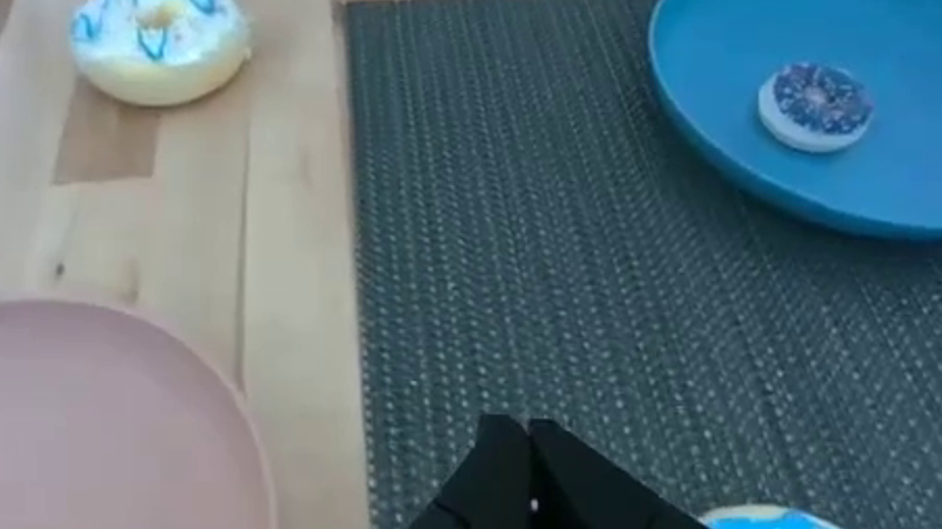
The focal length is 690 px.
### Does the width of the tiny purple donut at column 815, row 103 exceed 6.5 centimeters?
no

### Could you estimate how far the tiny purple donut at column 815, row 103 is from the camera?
In camera coordinates, the tiny purple donut at column 815, row 103 has a depth of 31.8 centimeters.

